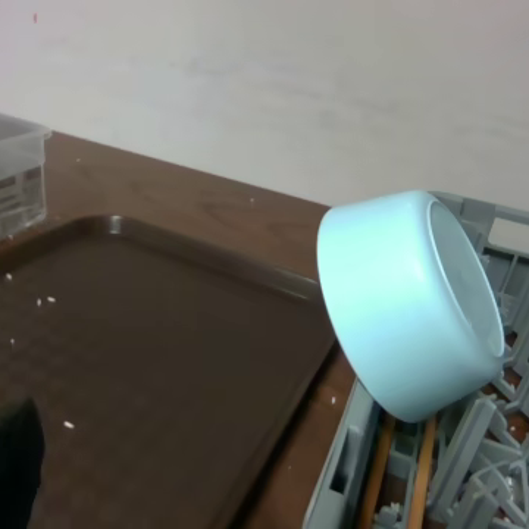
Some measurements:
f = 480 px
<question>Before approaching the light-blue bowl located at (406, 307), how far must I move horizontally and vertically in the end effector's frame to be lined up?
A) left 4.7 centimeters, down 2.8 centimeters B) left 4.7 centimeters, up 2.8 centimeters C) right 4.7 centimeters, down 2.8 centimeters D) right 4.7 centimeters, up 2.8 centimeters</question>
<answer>C) right 4.7 centimeters, down 2.8 centimeters</answer>
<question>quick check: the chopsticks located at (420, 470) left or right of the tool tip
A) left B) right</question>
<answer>B) right</answer>
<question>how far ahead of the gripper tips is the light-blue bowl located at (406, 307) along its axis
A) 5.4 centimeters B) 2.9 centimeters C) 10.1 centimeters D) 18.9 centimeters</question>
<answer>C) 10.1 centimeters</answer>
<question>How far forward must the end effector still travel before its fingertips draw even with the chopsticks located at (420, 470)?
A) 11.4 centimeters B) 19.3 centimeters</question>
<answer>A) 11.4 centimeters</answer>
